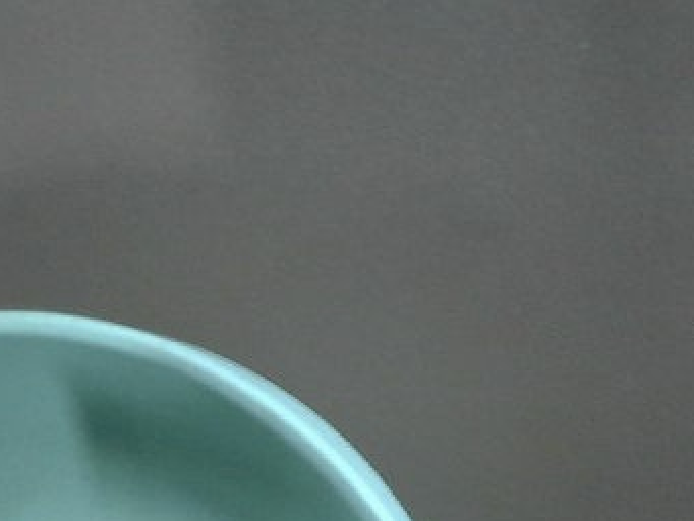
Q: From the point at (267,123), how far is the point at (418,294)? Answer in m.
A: 0.045 m.
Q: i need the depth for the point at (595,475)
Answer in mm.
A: 180 mm.
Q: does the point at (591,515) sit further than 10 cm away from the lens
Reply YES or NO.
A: YES.
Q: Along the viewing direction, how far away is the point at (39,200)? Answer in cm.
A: 19.2 cm.
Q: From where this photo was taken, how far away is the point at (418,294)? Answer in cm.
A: 18.3 cm.
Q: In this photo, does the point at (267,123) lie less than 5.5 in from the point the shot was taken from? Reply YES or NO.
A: NO.
